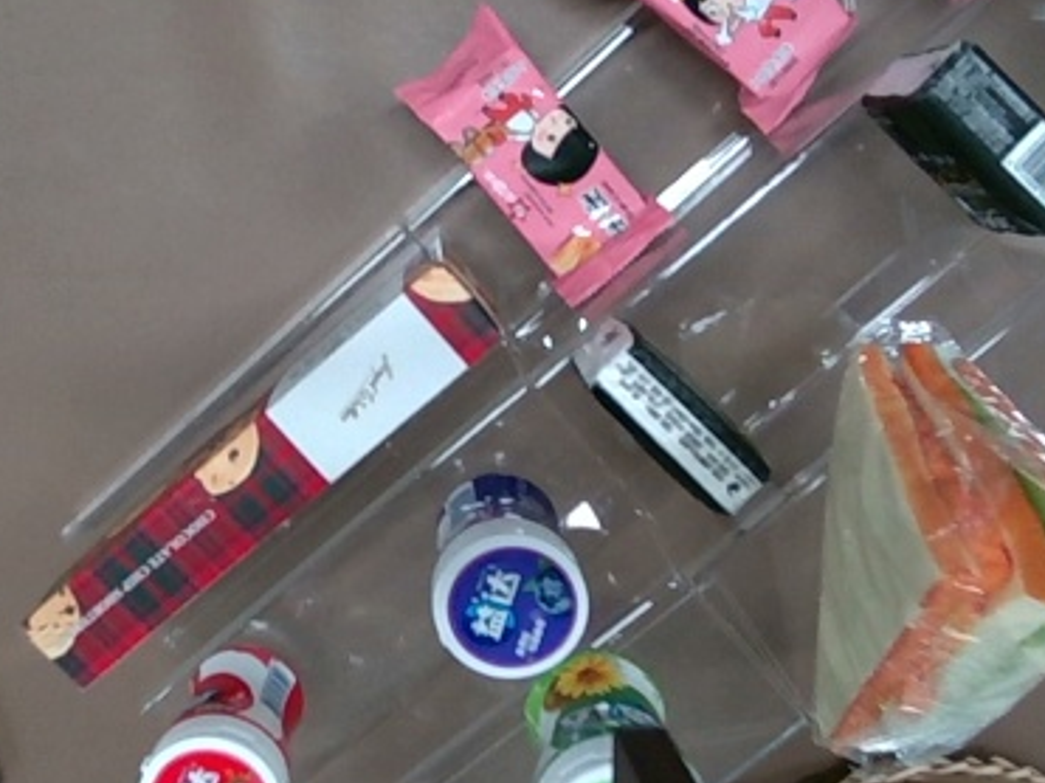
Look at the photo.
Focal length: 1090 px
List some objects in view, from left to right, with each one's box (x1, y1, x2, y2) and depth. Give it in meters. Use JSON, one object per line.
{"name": "red plaid cookie box", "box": [25, 262, 501, 684], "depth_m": 0.433}
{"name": "pink snack packet", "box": [397, 6, 670, 307], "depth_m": 0.449}
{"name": "white plastic bottle", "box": [431, 473, 589, 679], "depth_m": 0.381}
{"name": "small black box", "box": [572, 321, 772, 515], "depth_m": 0.395}

